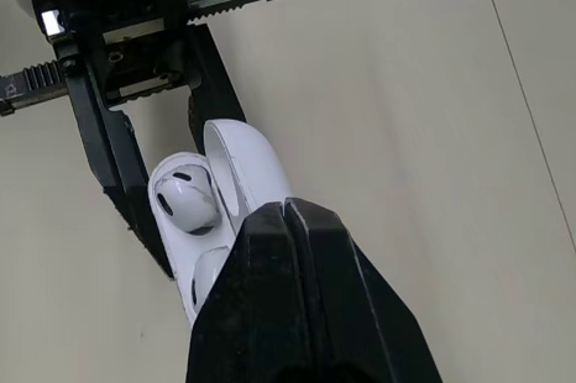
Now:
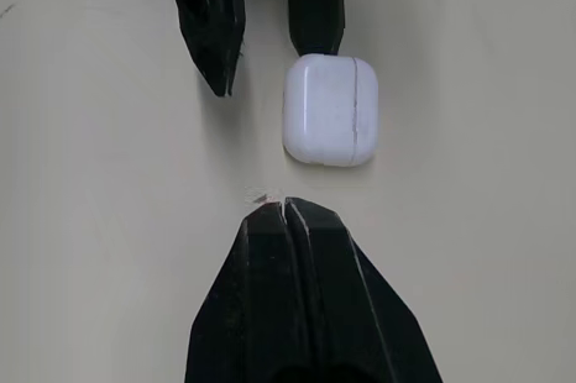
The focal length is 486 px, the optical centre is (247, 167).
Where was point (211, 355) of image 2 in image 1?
on the gripper
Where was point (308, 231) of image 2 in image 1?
on the gripper
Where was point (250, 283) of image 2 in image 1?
on the gripper
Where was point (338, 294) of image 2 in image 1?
on the gripper
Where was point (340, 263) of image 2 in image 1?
on the gripper
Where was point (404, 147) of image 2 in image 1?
hidden
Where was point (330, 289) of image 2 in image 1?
on the gripper
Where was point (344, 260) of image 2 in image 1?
on the gripper
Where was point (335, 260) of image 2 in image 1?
on the gripper
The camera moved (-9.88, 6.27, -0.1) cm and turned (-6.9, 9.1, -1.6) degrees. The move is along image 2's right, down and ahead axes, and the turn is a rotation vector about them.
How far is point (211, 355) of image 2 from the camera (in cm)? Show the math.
In image 1: it moves with the camera, so can't triangulate
Estimated depth: about 6.0 cm
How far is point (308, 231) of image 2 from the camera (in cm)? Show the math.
In image 1: it moves with the camera, so can't triangulate
Estimated depth: about 7.4 cm
